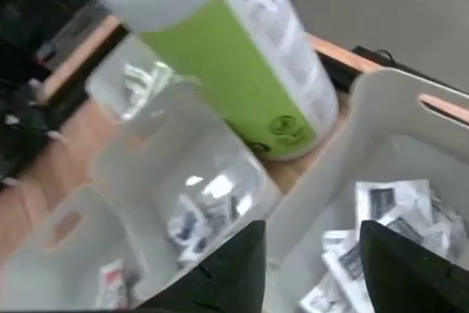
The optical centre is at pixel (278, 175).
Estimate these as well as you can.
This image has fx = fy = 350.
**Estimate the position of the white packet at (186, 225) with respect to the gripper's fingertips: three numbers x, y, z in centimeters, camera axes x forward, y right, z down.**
(25.0, -11.2, 3.6)

